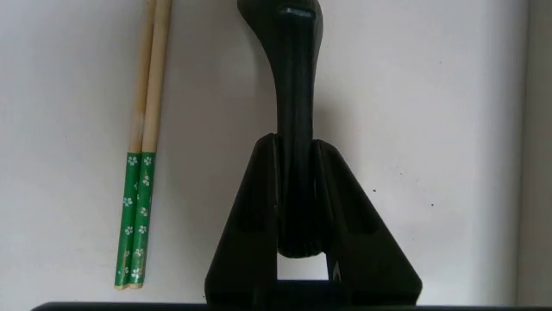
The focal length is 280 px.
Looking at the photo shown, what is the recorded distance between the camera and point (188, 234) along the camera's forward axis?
0.555 ft

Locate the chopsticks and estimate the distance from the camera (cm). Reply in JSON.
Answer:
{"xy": [141, 173], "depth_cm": 16.4}

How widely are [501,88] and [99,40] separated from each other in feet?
0.81

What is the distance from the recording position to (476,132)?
0.18m

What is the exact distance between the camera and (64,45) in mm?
167

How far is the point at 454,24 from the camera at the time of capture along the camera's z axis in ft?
0.56

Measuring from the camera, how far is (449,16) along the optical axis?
0.17 m

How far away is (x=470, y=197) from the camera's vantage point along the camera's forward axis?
0.576ft

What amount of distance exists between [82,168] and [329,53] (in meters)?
0.16

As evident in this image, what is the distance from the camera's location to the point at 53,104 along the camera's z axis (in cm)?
16.5

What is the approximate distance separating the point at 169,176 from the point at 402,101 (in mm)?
151

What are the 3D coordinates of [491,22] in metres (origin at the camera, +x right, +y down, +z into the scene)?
(0.133, -0.081, 0.172)

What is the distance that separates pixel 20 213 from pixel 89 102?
2.92 inches

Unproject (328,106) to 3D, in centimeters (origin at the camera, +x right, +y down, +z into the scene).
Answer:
(3.2, -2.9, 17.2)

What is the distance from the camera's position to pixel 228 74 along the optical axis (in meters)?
0.17
